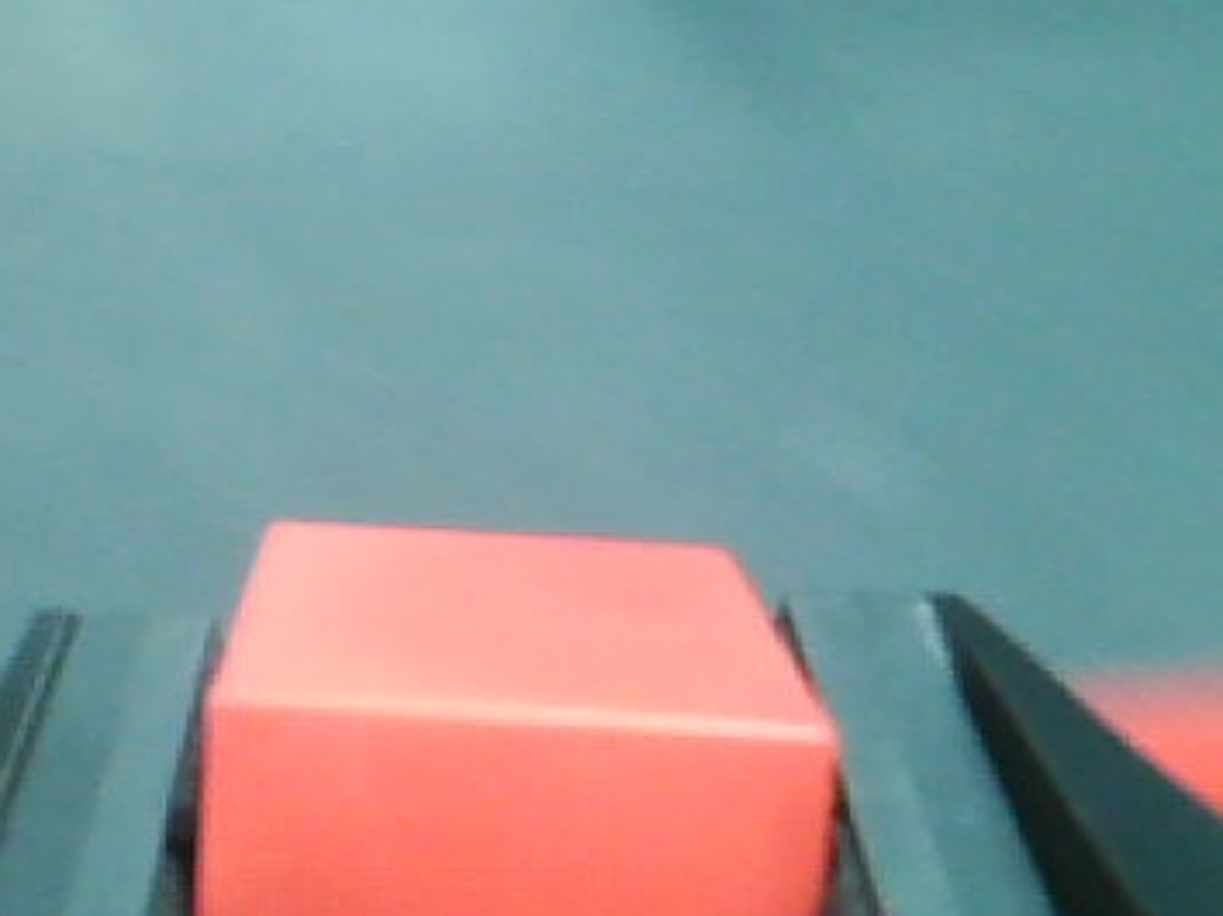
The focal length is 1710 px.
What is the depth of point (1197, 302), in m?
0.51
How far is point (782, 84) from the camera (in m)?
0.61
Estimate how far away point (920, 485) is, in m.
0.43
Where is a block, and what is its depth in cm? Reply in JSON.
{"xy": [519, 776], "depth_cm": 8.6}
